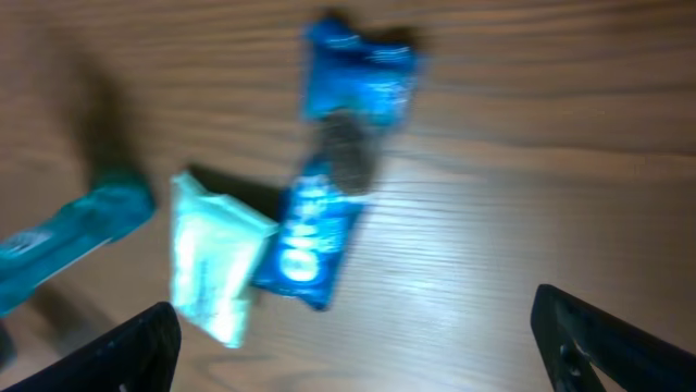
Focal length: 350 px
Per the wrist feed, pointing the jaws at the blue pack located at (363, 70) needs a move up.
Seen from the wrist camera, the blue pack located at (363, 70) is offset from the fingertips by 9 mm to the right.
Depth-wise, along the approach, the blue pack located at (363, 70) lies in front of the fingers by 124 mm.
